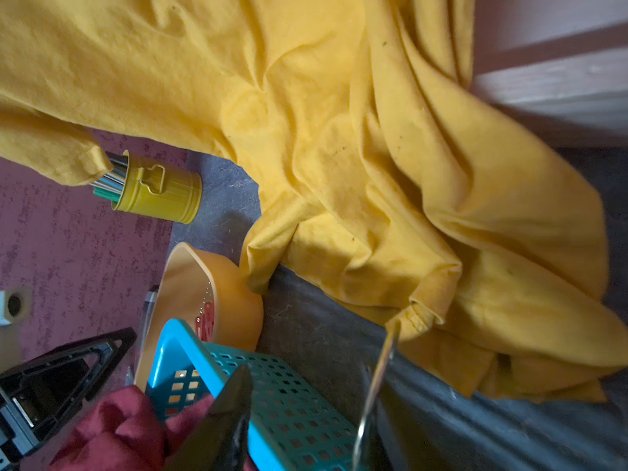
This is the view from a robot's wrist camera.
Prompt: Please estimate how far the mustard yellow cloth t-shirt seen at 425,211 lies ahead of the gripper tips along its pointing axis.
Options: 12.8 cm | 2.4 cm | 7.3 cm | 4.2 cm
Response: 7.3 cm

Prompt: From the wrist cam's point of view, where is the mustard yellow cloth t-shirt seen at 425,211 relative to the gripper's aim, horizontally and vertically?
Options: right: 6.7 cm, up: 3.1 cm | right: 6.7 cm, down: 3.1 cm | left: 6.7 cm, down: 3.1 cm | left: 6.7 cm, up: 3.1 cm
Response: right: 6.7 cm, up: 3.1 cm

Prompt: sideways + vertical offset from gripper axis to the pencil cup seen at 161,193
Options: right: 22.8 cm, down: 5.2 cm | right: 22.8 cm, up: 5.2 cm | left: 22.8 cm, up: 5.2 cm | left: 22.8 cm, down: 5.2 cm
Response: left: 22.8 cm, down: 5.2 cm

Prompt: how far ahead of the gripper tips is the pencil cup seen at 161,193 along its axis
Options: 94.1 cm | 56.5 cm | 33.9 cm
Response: 33.9 cm

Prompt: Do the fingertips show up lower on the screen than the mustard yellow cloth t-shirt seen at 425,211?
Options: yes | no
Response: yes

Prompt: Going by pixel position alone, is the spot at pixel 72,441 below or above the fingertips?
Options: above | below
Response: below

